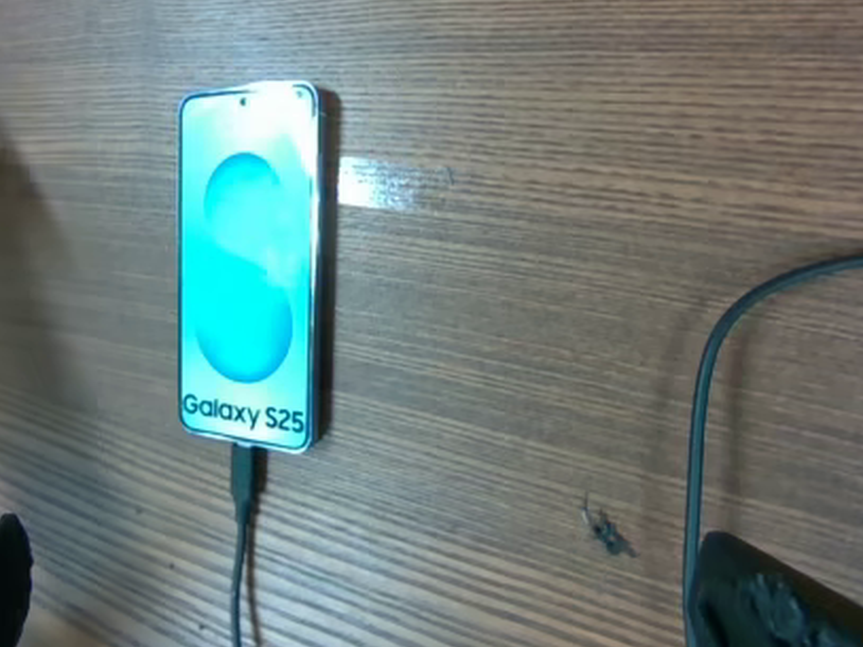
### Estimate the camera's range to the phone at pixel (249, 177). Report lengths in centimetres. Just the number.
27.8

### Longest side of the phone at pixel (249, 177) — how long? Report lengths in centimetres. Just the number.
14.6

